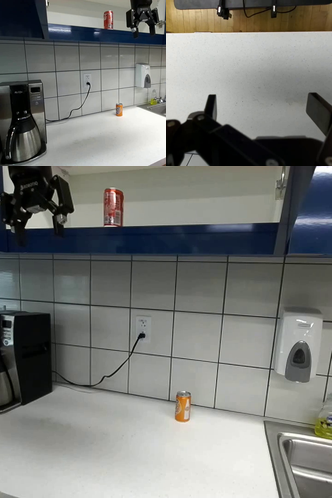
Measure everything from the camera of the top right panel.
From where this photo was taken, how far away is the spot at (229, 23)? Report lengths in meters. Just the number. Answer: 1.416
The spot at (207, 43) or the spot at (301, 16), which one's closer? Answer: spot at (207, 43)
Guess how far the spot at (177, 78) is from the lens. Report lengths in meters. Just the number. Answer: 0.737
